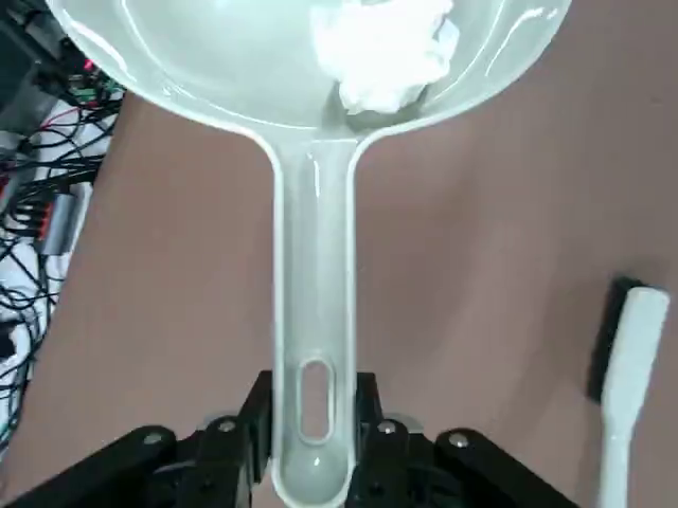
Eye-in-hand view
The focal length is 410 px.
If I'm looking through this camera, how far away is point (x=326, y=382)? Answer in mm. 153
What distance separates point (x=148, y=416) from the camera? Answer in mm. 594
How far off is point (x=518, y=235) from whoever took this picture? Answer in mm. 482
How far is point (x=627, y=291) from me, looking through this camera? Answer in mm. 461
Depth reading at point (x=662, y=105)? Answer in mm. 446
